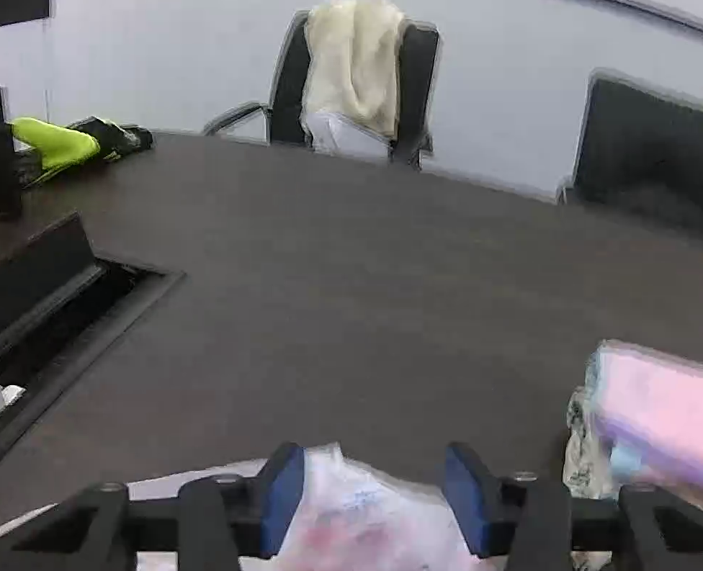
what is distance of the surface at (x=646, y=447) to the camera
In m, please.
Answer:
0.23 m
distance from camera to the surface at (x=670, y=291) in m?
Answer:
0.53 m
How far is the surface at (x=547, y=165) from where the picture was taken in m?
Answer:
2.01 m
Camera distance of the surface at (x=70, y=78) in m?
Answer:
2.01 m
From the camera, how far is the surface at (x=652, y=338) in m?
Answer:
0.45 m
camera to the surface at (x=543, y=147) distance pls
In m, please.
Answer:
1.99 m
